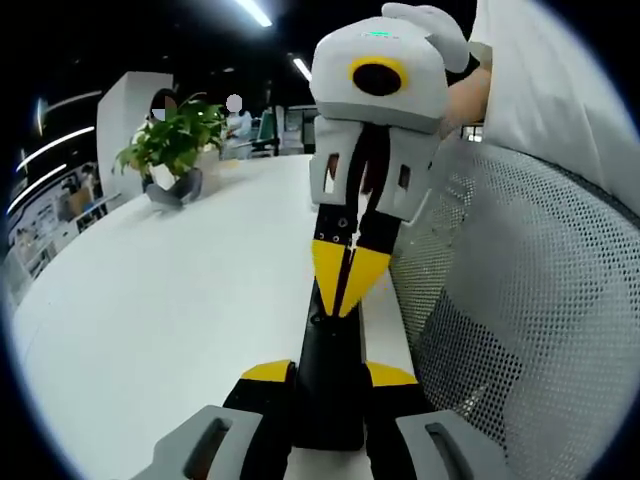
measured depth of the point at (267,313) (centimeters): 17
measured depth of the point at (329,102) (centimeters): 9
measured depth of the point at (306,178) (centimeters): 61
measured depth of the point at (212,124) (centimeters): 44
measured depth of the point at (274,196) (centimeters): 45
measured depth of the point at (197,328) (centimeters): 14
